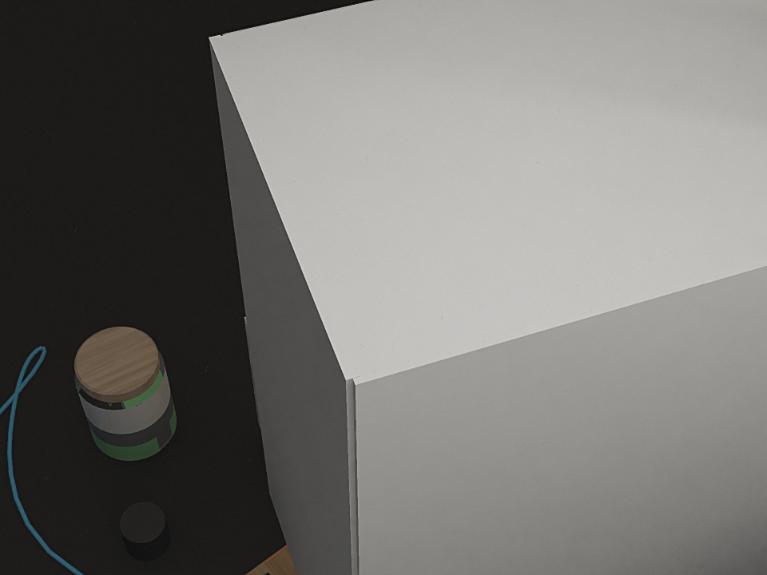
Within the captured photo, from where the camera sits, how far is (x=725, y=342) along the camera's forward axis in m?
0.65

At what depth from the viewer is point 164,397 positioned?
3.580 ft

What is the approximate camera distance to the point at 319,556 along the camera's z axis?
0.86m

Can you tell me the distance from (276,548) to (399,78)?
0.53 metres

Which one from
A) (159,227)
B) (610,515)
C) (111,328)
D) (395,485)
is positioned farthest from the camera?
(159,227)

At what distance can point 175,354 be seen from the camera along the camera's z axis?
1.20m

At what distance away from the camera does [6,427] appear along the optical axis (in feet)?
3.78

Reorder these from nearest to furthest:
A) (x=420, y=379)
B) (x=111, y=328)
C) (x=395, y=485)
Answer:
(x=420, y=379), (x=395, y=485), (x=111, y=328)

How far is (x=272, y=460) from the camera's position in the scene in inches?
39.39

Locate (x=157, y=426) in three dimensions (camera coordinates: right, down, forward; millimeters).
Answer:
(-195, 120, 1104)

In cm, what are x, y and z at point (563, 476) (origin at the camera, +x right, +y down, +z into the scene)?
(10.0, 10.5, 70.9)

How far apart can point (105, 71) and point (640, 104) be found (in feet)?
2.94

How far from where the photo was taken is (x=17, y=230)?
4.243ft

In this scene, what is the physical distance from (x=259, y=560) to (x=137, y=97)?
57.9 cm

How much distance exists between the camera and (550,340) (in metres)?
0.59

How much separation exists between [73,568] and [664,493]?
52.7cm

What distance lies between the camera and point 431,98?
2.217 ft

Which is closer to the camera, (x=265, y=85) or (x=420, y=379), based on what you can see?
(x=420, y=379)

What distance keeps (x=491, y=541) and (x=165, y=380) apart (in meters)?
0.43

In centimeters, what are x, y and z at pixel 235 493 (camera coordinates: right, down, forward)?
(-12.9, 17.9, 111.2)

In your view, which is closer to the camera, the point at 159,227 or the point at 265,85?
the point at 265,85

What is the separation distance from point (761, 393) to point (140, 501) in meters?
0.56
